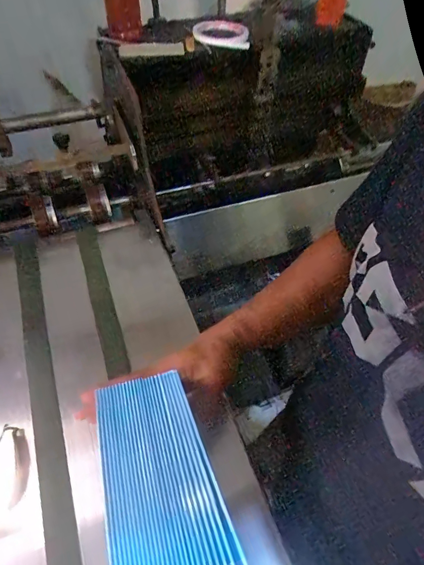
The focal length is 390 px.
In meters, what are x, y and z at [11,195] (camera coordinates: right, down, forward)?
(-0.330, -0.143, 0.637)

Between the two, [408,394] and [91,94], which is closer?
[408,394]

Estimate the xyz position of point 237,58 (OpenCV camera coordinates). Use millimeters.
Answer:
(45, -385, 665)

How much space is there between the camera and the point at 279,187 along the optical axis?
874 millimetres

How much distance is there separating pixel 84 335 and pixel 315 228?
604mm

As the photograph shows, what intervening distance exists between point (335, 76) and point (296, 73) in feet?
0.328

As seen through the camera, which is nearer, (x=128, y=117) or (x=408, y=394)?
(x=408, y=394)

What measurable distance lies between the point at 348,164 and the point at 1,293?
766 mm

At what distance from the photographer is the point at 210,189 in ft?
2.600

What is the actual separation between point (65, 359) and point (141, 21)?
2.246 ft

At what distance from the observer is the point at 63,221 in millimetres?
669

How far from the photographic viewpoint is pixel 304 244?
3.220 feet

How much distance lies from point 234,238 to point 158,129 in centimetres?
33.9

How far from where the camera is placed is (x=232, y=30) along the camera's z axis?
2.278ft

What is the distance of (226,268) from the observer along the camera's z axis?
96.2 centimetres

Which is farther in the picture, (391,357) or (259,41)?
(259,41)

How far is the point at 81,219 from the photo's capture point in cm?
68.3

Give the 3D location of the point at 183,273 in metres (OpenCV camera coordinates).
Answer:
(-0.068, -0.022, 0.922)

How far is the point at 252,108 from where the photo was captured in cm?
73.6

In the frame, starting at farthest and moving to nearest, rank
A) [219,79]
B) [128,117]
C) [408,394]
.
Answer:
[219,79] → [128,117] → [408,394]

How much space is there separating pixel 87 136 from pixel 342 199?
0.600 m

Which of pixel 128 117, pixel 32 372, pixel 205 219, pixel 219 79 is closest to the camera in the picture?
pixel 32 372

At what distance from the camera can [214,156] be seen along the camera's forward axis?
0.747 meters
